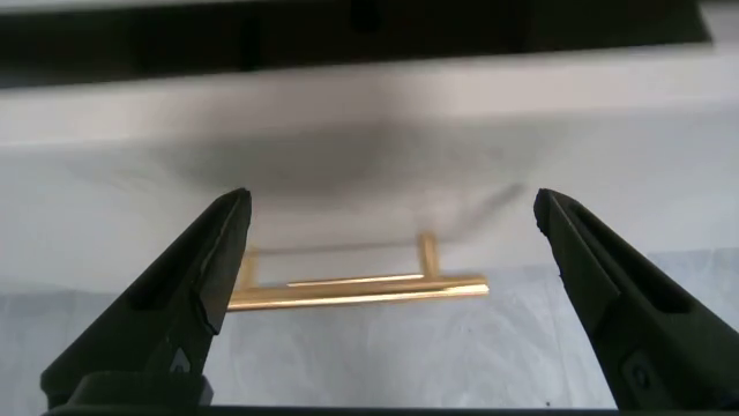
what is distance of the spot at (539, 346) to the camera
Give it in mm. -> It's roughly 593 mm from the lens.
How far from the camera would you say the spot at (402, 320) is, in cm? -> Roughly 62.7 cm.
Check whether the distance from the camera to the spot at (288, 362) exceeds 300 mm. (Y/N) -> Y
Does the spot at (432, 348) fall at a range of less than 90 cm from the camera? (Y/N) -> Y
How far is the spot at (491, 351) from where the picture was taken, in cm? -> About 59.7 cm.
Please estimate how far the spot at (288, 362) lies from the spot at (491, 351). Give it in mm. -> 330 mm
